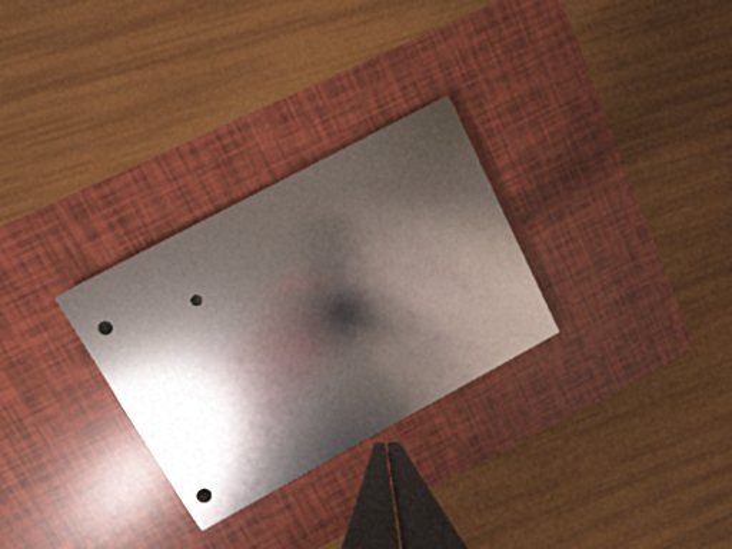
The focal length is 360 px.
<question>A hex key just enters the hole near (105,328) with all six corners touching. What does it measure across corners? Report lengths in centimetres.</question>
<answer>Approx. 0.7 centimeters.</answer>
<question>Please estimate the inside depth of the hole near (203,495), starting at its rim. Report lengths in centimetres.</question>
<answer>Approx. 0.7 centimeters.</answer>
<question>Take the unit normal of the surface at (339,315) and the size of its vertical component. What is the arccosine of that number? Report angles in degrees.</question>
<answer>Approx. 0 deg.</answer>
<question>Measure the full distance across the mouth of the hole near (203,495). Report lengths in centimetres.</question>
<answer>Approx. 0.8 centimeters.</answer>
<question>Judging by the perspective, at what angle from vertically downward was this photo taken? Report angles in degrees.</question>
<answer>Approx. 7 deg.</answer>
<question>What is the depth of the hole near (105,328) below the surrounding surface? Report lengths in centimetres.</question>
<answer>Approx. 0.8 centimeters.</answer>
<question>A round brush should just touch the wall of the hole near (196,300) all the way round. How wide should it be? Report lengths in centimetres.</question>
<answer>Approx. 0.6 centimeters.</answer>
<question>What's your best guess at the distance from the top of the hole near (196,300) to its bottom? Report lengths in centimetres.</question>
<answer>Approx. 0.6 centimeters.</answer>
